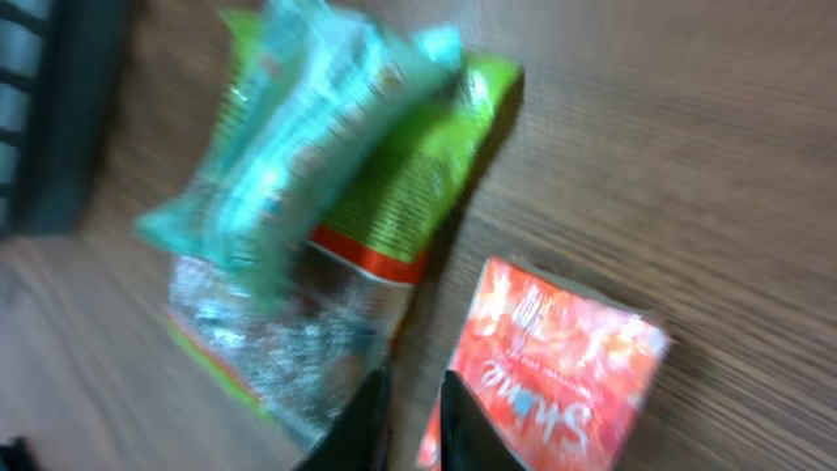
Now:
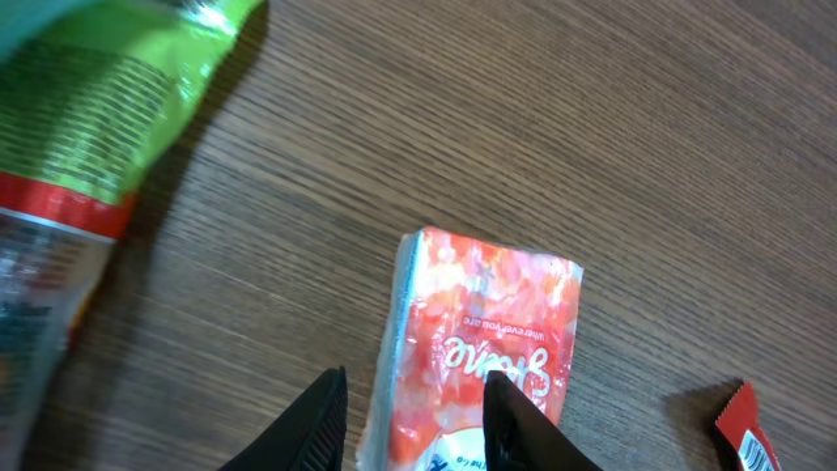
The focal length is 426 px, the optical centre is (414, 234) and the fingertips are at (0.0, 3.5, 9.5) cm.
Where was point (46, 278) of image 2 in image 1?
[370, 312]
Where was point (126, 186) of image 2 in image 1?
[416, 249]
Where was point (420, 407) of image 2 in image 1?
out of view
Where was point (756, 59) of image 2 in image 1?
out of view
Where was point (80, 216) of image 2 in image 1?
[389, 272]
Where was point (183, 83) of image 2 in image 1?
[453, 162]
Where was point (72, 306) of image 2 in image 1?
[388, 328]
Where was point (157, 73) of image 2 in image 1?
[434, 160]
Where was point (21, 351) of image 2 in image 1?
[361, 355]
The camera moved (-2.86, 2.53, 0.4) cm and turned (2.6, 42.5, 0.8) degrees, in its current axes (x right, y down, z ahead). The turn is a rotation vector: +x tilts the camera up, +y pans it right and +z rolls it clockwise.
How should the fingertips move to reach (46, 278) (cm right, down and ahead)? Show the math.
In image 1: (370, 312)
Lens distortion: small
Corrected for the turn = (370, 312) rotated by (-2.6, -42.5, -0.8) degrees = (-68, 382)
Shift in x = -68 - 46 = -114 px
Pixels from centre = -68 - 414 = -482 px
Depth = (focal length * move right - pixels from centre * move ahead) / shift = (426 * (-2.86) - (-482) * 0.4) / (-114) = (-1218.36 - (-192.8)) / (-114) = -1025.56 / (-114) = 9.0 cm
Right of the camera = (x - centre x) * depth / focal length = (46 - 414) * 9.0 / 426 = -7.8 cm
Down from the camera = (y - centre y) * depth / focal length = (278 - 234) * 9.0 / 426 = 0.9 cm
From the fingertips = (right, down, depth) - fingertips = (-7.8, 0.9, 9.0) - (0.0, 3.5, 9.5) = (-7.8, -2.6, -0.5) cm
If I closed now, would that point be between the fingertips? no
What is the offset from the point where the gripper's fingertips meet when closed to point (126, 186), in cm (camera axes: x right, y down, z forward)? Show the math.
In image 1: (416, 249)
Lens distortion: small
Corrected for the turn = (416, 249) rotated by (-2.6, -42.5, -0.8) degrees = (27, 281)
Shift in x = 27 - 126 = -99 px
Pixels from centre = 27 - 414 = -387 px
Depth = (focal length * move right - pixels from centre * move ahead) / shift = (426 * (-2.86) - (-387) * 0.4) / (-99) = (-1218.36 - (-154.8)) / (-99) = -1063.56 / (-99) = 10.7 cm
Right of the camera = (x - centre x) * depth / focal length = (126 - 414) * 10.7 / 426 = -7.2 cm
Down from the camera = (y - centre y) * depth / focal length = (186 - 234) * 10.7 / 426 = -1.2 cm
From the fingertips = (right, down, depth) - fingertips = (-7.2, -1.2, 10.7) - (0.0, 3.5, 9.5) = (-7.2, -4.7, 1.2) cm
If I closed now, would that point be between the fingertips? no
